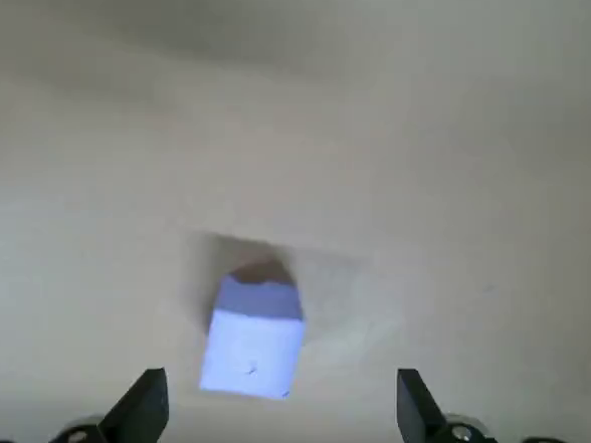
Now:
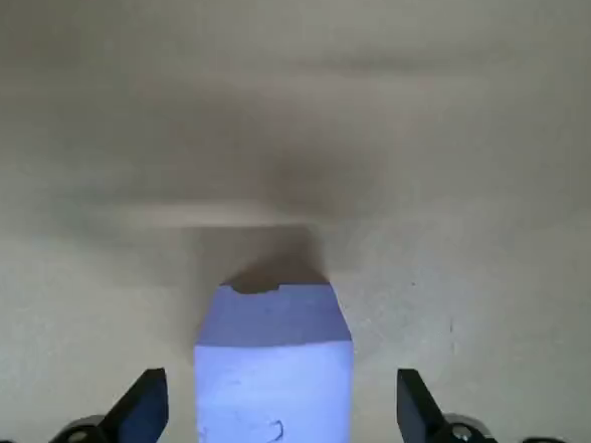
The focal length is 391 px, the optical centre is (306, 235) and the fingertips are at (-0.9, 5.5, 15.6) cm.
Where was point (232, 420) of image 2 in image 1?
[226, 360]
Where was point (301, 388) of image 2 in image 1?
[268, 346]
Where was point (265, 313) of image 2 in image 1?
[254, 299]
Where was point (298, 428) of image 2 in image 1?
[263, 368]
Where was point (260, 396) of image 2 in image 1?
[245, 348]
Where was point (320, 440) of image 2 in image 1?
[272, 378]
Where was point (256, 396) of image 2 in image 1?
[243, 348]
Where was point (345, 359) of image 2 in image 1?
[298, 332]
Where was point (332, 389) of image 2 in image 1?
[286, 349]
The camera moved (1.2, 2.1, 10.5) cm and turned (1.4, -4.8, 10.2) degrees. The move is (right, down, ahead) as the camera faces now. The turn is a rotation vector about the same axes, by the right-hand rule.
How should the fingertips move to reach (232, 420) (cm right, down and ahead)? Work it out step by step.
In image 1: (226, 360)
Lens distortion: small
Corrected for the turn = (226, 360) rotated by (-1.4, 4.8, -10.2) degrees = (283, 378)
Disparity in x = 283 - 232 = 51 px
Pixels from centre = 283 - 306 = -23 px
Depth = (focal length × move right - pixels from centre × move ahead) / disparity = (391 × 1.2 - (-23) × 10.5) / 51 = (469.2 - (-241.5)) / 51 = 710.7 / 51 = 13.9 cm
Right of the camera = (x - centre x) × depth / focal length = (232 - 306) × 13.9 / 391 = -2.6 cm
Down from the camera = (y - centre y) × depth / focal length = (420 - 235) × 13.9 / 391 = 6.6 cm
Offset = (right, down, depth) - fingertips = (-2.6, 6.6, 13.9) - (-0.9, 5.5, 15.6) = (-1.7, 1.1, -1.7) cm
Between the fingers? yes
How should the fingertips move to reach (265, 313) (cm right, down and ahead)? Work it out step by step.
In image 1: (254, 299)
Lens distortion: small
Corrected for the turn = (254, 299) rotated by (-1.4, 4.8, -10.2) degrees = (300, 314)
Disparity in x = 300 - 265 = 35 px
Pixels from centre = 300 - 306 = -6 px
Depth = (focal length × move right - pixels from centre × move ahead) / disparity = (391 × 1.2 - (-6) × 10.5) / 35 = (469.2 - (-63)) / 35 = 532.2 / 35 = 15.2 cm
Right of the camera = (x - centre x) × depth / focal length = (265 - 306) × 15.2 / 391 = -1.6 cm
Down from the camera = (y - centre y) × depth / focal length = (313 - 235) × 15.2 / 391 = 3.0 cm
Offset = (right, down, depth) - fingertips = (-1.6, 3.0, 15.2) - (-0.9, 5.5, 15.6) = (-0.7, -2.5, -0.4) cm
Between the fingers? no
